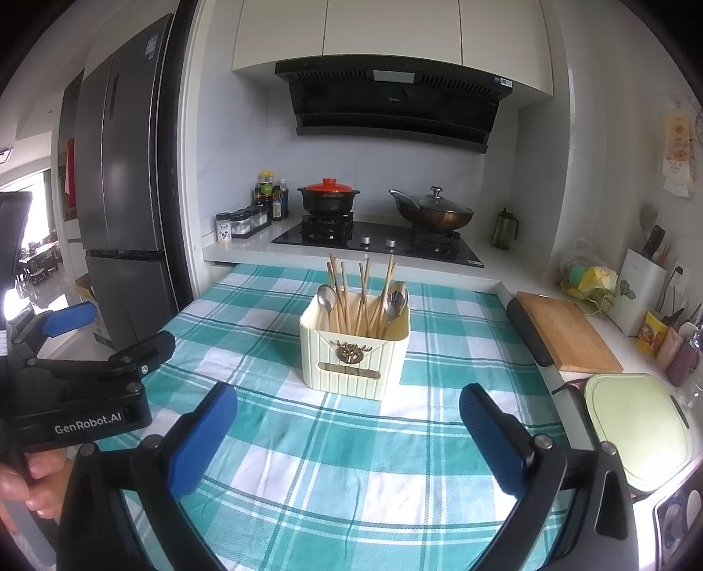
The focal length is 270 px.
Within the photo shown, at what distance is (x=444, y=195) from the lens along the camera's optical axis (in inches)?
46.36

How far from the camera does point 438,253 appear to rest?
0.926 metres

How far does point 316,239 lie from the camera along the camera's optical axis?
97.8 centimetres

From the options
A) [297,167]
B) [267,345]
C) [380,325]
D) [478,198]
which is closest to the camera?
[380,325]

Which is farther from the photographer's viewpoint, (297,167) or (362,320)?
(297,167)

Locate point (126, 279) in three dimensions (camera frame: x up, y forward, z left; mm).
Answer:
(117, 970, 1057)

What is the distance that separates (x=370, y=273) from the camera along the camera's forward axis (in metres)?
0.818

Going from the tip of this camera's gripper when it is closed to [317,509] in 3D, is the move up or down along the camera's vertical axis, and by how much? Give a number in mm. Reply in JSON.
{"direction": "down", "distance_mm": 212}

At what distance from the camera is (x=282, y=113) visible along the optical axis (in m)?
1.100

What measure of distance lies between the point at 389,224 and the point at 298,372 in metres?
1.020

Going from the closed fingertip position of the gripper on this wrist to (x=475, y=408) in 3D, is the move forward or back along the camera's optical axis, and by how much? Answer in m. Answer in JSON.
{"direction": "back", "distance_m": 0.024}

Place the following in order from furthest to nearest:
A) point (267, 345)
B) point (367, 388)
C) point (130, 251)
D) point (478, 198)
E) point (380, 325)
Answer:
point (478, 198) → point (130, 251) → point (267, 345) → point (380, 325) → point (367, 388)

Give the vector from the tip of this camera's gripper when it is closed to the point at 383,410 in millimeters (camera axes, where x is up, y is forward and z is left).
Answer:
(-132, 275, -57)

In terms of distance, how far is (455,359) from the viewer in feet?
1.685

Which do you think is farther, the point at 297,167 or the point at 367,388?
the point at 297,167

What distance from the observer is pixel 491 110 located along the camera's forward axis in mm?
785

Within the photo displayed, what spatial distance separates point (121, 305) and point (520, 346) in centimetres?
170.9

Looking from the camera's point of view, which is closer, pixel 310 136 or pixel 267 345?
pixel 267 345

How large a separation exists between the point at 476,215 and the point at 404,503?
128.2 centimetres

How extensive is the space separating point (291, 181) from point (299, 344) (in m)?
1.038

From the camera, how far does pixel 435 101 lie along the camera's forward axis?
835mm

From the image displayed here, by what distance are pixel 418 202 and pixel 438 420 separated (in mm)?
744

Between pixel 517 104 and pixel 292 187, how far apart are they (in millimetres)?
1227

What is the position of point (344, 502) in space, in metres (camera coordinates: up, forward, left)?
(-0.244, 0.268, 0.004)

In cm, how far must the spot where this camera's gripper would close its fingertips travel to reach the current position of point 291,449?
27.5

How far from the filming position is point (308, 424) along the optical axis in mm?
374

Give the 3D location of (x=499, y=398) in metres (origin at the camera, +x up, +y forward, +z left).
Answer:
(-0.173, 0.415, -0.278)
